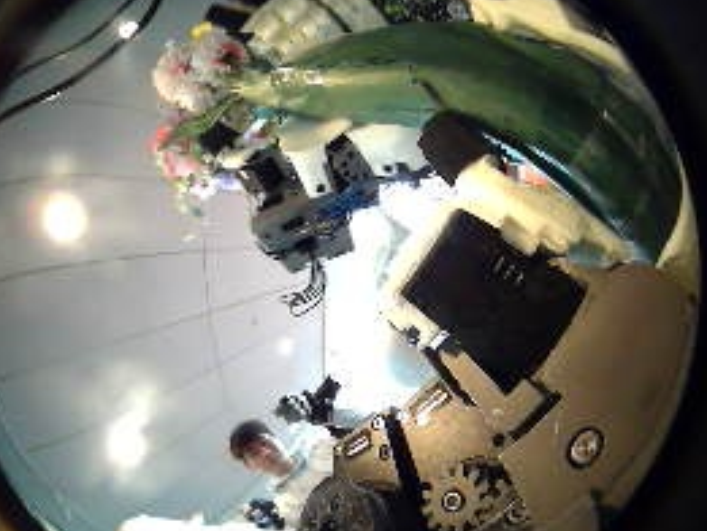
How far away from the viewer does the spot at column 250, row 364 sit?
2.05 m.

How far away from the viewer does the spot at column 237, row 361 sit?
1.85 m.

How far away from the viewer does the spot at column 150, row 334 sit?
1.00 m.

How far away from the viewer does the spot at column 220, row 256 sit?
1.70 m.

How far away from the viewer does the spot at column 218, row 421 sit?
1.47 m.

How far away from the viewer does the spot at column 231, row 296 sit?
1.83 m.

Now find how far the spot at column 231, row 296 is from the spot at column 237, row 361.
0.74 m.

